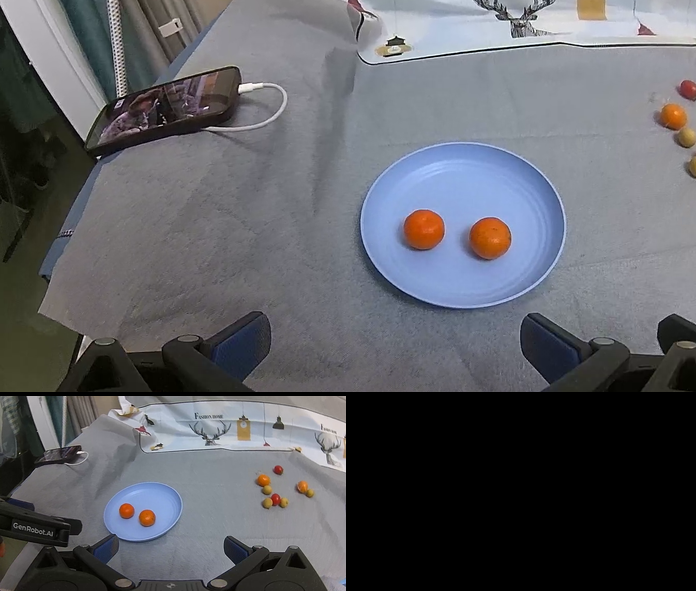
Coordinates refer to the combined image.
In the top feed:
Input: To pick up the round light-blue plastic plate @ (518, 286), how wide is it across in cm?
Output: 19.9
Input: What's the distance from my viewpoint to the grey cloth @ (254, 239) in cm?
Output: 29.0
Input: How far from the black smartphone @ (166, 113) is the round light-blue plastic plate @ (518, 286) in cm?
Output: 34.9
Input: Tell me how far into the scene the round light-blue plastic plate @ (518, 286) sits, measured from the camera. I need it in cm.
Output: 32.7
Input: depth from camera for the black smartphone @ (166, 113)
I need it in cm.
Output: 28.6
